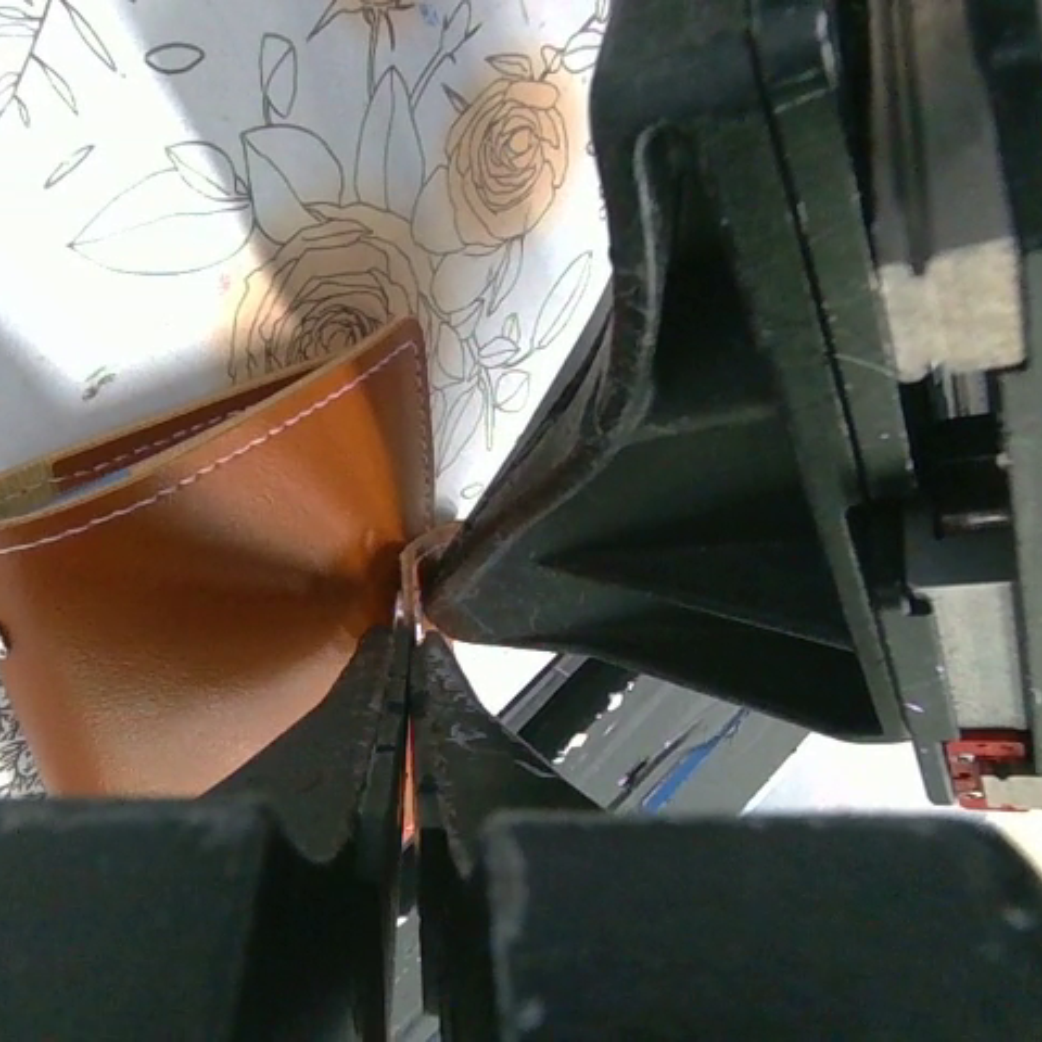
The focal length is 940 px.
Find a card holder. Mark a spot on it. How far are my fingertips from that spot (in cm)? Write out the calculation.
Where the fingertips would meet: at (405, 649), depth ≈ 14.9 cm
Card holder: at (174, 554), depth ≈ 12.3 cm
Ahead = object depth − fingertip depth = 12.3 − 14.9 = -2.6 cm
Right of the fingertips ≈ -3.0 cm
Down from the fingertips ≈ -1.6 cm
Straight-line distance = √(ahead² + right² + down²) = √((-2.6)² + (-3.0)² + (-1.6)²) = 4.3 cm
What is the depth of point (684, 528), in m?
0.127
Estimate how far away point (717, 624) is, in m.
0.142
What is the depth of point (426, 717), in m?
0.103
